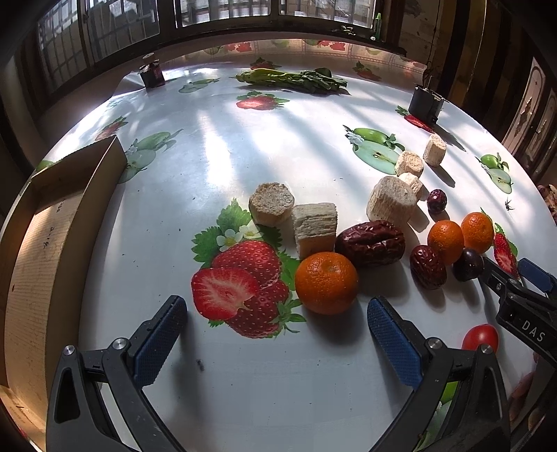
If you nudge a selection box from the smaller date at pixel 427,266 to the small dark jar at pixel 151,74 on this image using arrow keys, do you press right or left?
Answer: Left
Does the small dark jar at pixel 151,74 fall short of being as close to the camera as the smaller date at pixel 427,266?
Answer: Yes
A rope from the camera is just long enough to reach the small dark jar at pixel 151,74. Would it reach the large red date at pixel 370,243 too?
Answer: Yes
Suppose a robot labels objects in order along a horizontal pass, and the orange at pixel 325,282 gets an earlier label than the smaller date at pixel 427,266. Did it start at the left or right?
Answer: Left
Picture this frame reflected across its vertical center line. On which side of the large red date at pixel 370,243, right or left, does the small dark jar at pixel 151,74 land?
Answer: Right
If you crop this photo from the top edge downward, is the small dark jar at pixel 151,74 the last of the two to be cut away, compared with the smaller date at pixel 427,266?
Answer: No
